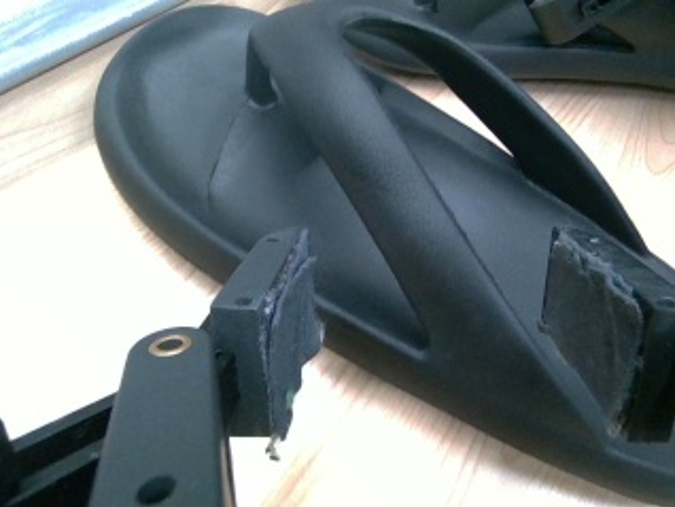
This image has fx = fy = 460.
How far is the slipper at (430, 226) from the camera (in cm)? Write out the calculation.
True size ≈ 11.4 cm
Endpoints: (350, 359), (515, 85)
Size in pixels = sqrt((515 - 350)^2 + (359 - 85)^2) = 320 px
Depth = focal length * true size / size in pixels = 460 * 11.4 / 320 = 16.4 cm
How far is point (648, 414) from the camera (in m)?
0.078
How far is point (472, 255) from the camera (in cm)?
13.2
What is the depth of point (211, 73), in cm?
18.8
